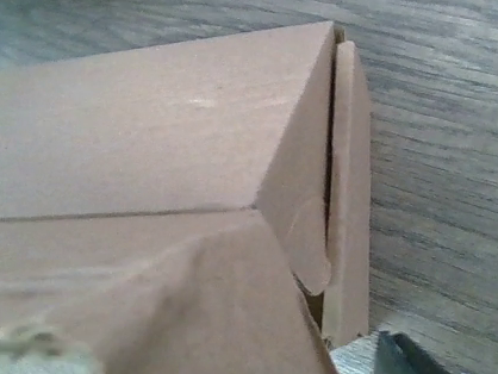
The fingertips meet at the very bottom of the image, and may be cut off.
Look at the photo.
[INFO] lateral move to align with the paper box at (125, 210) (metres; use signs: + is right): -0.030
